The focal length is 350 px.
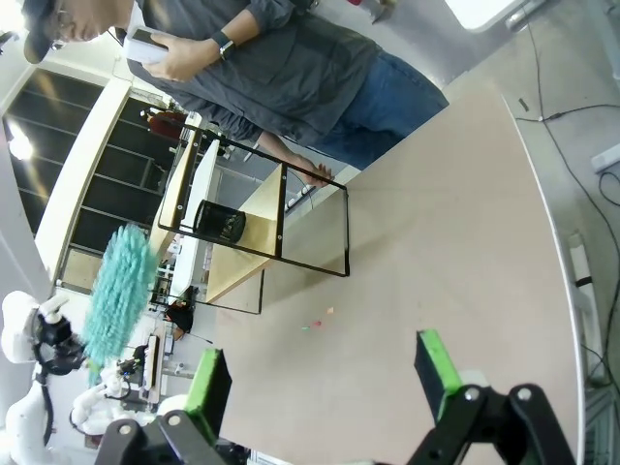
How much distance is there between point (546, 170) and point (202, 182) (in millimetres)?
1941

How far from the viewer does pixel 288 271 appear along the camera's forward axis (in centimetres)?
88.6

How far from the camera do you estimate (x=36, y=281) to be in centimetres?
373.4

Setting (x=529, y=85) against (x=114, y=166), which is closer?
(x=529, y=85)

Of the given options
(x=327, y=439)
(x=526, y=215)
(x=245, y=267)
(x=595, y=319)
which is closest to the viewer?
(x=526, y=215)

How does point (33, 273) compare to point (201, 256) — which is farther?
point (33, 273)

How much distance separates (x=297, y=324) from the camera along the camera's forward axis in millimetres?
779

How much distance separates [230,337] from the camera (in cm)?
112.2

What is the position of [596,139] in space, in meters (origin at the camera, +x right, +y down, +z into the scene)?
(1.091, -0.381, 0.971)

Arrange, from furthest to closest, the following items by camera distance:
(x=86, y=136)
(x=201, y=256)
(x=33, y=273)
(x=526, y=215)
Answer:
(x=86, y=136), (x=33, y=273), (x=201, y=256), (x=526, y=215)

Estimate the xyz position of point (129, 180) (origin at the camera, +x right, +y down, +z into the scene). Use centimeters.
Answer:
(-315.4, -102.7, 546.1)

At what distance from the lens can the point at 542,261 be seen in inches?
13.70

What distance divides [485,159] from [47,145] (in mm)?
6537

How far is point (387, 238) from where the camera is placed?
0.60 meters

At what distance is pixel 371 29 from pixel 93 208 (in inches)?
196.68

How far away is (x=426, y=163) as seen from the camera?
1.829ft

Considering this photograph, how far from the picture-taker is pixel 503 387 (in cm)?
34.3

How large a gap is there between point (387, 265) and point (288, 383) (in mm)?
374

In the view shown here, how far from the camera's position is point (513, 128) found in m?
0.42

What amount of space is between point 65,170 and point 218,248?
18.491 ft

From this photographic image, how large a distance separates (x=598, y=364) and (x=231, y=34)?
53.41 inches

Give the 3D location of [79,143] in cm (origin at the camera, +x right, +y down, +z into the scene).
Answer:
(-402.1, -167.1, 499.8)

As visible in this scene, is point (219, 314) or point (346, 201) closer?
point (346, 201)
